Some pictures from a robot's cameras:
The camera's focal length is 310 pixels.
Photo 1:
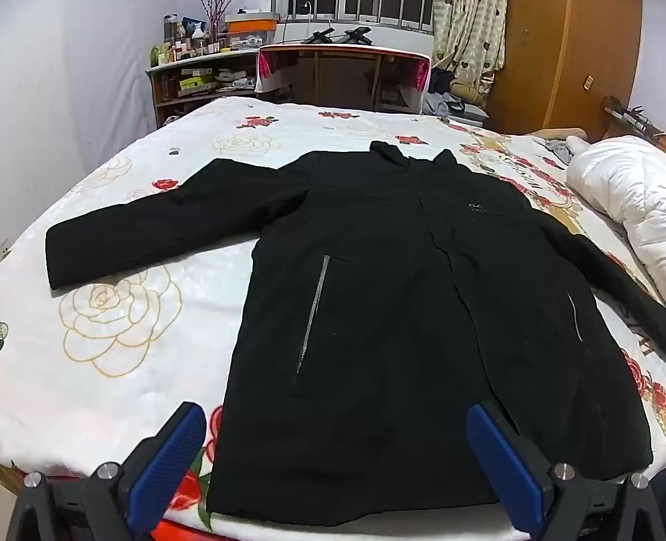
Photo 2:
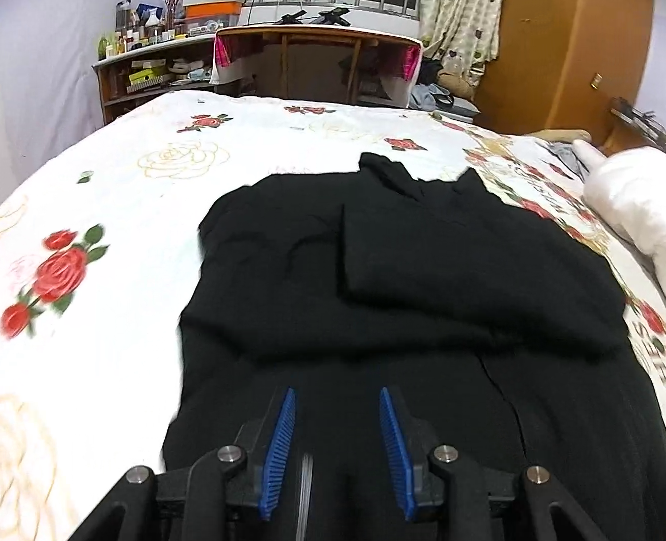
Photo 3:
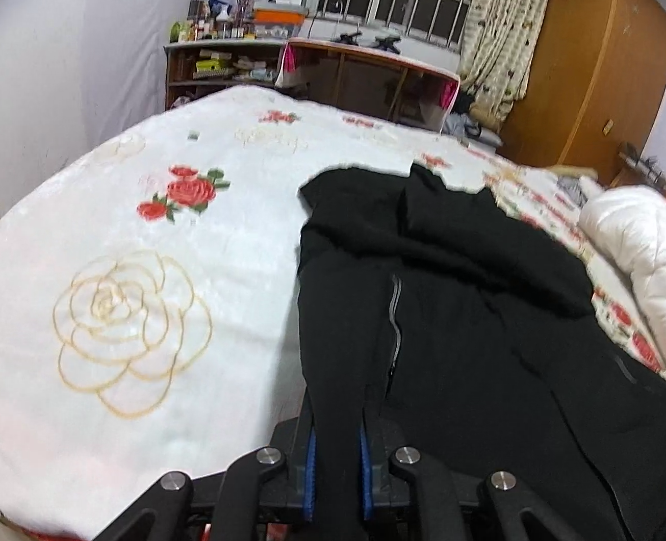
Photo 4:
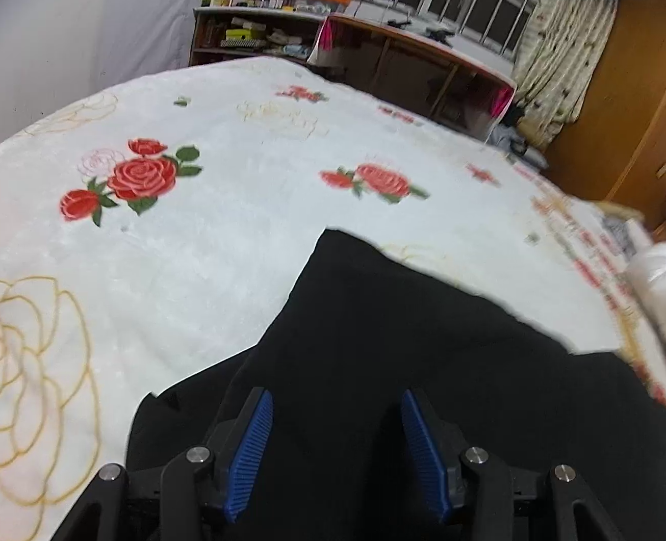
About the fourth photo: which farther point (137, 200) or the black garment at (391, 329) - point (137, 200)
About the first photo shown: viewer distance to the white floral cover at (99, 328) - 29.3 cm
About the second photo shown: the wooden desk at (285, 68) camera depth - 129.6 cm
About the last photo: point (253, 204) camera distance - 30.9 cm
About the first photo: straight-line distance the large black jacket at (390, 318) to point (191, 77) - 196.2 cm
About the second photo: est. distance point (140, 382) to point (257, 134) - 59.5 cm
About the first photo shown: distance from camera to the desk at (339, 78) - 173.8 cm
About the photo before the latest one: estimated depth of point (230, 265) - 35.7 cm
